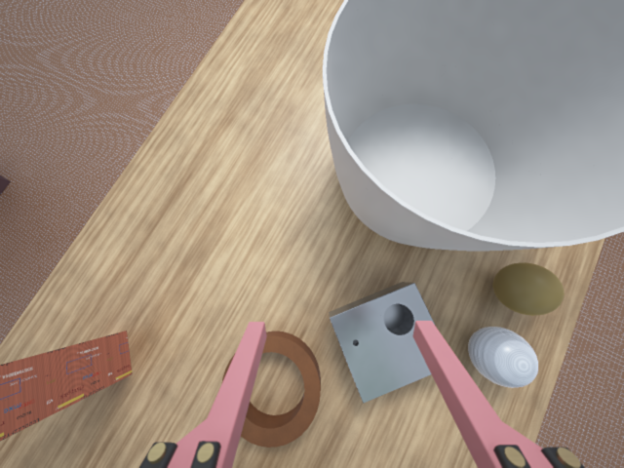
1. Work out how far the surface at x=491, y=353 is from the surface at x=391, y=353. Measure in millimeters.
97 mm
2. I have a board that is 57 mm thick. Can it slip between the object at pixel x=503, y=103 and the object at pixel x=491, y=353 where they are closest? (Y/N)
Y
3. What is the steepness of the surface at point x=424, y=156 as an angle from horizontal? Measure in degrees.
0°
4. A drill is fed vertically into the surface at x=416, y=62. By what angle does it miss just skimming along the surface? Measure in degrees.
9°
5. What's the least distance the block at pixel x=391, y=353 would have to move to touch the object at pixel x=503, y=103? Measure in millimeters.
39 mm
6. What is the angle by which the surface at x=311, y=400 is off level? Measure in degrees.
0°
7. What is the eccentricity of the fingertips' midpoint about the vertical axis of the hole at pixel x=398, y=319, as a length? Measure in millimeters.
72 mm
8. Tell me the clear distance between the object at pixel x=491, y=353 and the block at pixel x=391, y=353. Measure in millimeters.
27 mm
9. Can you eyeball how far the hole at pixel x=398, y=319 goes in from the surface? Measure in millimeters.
30 mm
